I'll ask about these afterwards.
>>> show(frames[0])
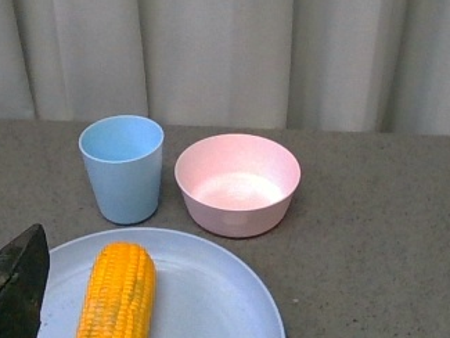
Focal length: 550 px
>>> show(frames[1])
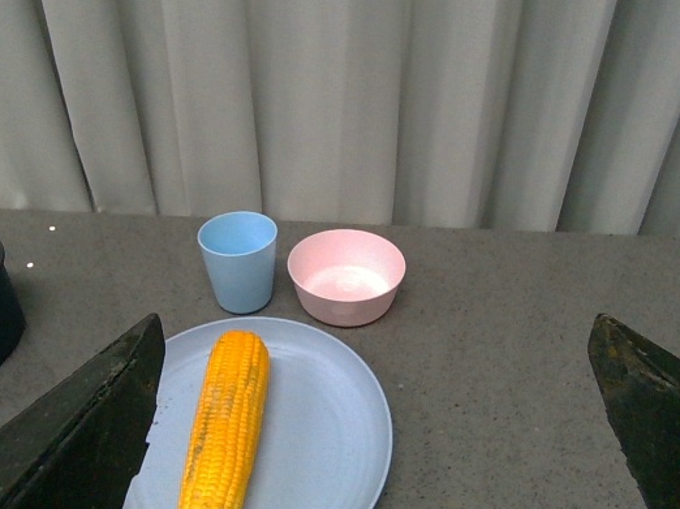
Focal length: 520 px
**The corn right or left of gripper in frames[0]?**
left

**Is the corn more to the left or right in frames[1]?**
left

